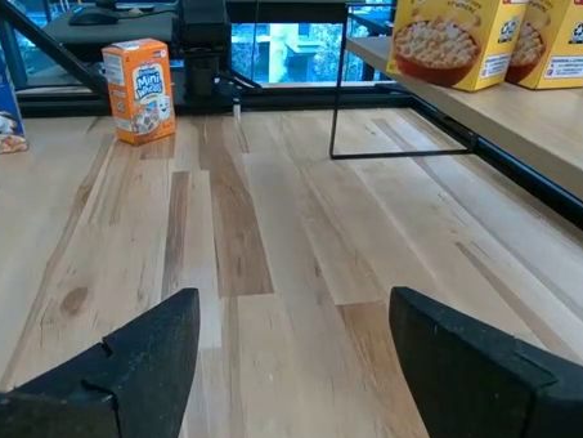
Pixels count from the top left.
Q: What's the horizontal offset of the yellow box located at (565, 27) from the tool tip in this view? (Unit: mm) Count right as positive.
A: +185
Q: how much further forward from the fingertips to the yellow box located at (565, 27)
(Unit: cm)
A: 19.8
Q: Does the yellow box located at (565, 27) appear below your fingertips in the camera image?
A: no
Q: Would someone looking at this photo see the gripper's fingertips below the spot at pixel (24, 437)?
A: no
